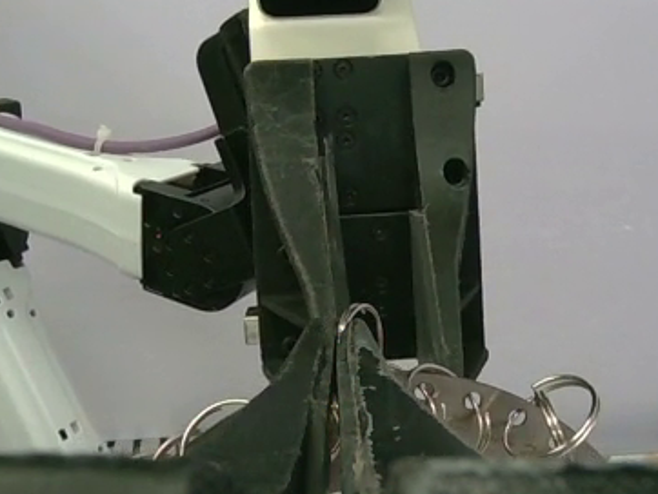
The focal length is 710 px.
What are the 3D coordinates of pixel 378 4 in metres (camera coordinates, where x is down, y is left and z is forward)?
(-0.083, -0.017, 0.242)

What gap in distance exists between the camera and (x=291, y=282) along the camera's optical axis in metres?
0.23

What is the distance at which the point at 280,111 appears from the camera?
0.22 m

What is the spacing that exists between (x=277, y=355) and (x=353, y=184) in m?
0.06

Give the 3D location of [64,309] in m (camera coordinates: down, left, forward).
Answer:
(0.068, 0.288, 0.779)

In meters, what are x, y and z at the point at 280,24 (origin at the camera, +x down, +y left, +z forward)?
(-0.076, 0.016, 0.242)

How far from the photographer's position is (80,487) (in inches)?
1.34

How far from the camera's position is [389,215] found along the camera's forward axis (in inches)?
8.96

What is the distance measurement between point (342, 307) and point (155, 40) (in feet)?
1.93

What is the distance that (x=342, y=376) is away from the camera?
111mm

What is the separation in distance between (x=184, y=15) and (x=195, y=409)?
44.4 cm

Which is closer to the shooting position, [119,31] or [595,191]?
[119,31]

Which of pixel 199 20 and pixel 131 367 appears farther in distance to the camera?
pixel 131 367

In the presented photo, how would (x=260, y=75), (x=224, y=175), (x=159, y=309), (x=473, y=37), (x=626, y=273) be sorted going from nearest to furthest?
(x=260, y=75), (x=224, y=175), (x=473, y=37), (x=159, y=309), (x=626, y=273)

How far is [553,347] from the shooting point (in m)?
0.89

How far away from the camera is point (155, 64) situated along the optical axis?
711 millimetres

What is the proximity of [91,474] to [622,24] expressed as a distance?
0.84 m

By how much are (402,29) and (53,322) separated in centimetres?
65.3

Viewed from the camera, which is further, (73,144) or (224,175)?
(73,144)

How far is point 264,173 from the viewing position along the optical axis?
210 millimetres

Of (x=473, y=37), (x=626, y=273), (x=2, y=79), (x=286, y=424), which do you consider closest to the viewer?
(x=286, y=424)

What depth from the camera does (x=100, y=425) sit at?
83.3 centimetres

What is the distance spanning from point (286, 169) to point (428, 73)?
54mm
